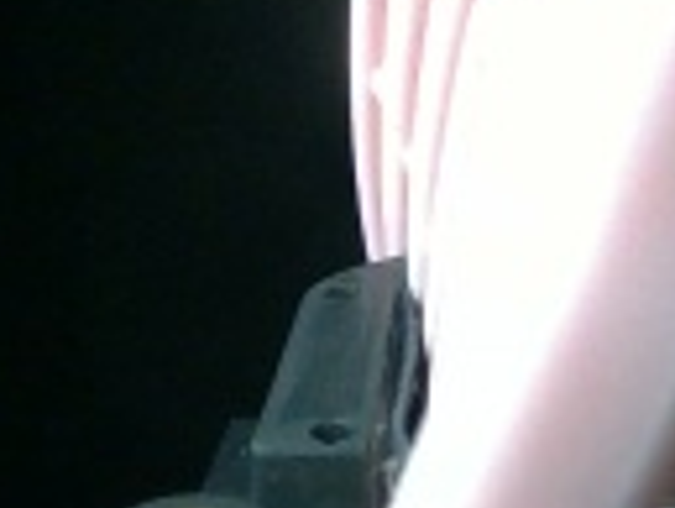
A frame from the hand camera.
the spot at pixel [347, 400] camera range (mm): 86
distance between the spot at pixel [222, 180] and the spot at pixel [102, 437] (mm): 293
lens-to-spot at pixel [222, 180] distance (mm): 1226
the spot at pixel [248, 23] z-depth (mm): 1231
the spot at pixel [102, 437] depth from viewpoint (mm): 1152
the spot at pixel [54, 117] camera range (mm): 1099
